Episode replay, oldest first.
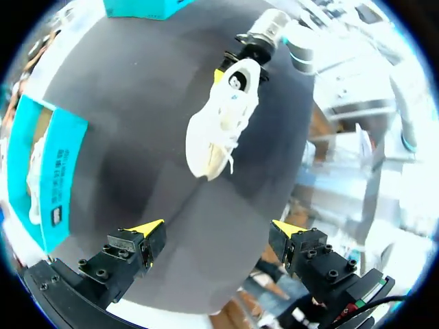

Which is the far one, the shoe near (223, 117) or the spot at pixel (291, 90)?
the spot at pixel (291, 90)

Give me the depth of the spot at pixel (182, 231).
0.347 meters

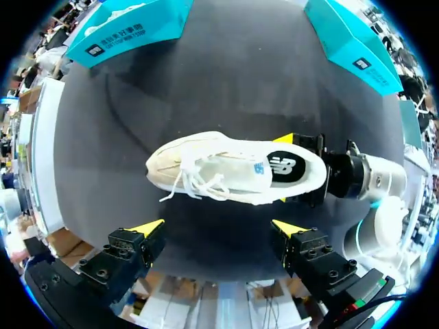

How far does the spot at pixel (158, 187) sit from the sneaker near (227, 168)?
0.123 meters

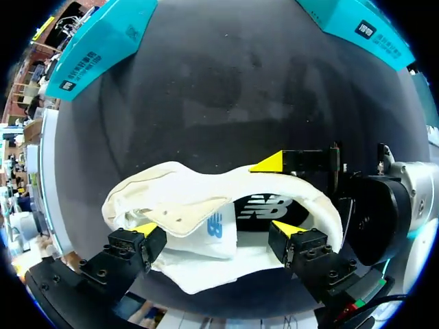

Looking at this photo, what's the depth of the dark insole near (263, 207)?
0.145 meters

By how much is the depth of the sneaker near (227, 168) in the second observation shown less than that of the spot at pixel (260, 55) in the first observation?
0.057 meters

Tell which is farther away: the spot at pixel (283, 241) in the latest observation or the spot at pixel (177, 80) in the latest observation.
the spot at pixel (177, 80) in the latest observation

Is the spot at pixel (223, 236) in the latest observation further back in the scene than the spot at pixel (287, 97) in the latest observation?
no

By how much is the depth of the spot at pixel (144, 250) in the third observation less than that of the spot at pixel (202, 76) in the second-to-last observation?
0.192 meters

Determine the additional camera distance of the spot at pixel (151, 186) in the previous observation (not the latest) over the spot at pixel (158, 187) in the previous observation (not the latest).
0.058 meters

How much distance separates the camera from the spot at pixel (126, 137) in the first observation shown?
0.291 meters

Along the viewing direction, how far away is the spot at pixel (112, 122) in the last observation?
0.224 meters

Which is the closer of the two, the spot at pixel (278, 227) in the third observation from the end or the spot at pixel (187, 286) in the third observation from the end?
the spot at pixel (278, 227) in the third observation from the end

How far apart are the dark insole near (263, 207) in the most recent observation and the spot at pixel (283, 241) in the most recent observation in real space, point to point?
0.068 meters

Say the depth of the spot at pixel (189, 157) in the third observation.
0.197 meters

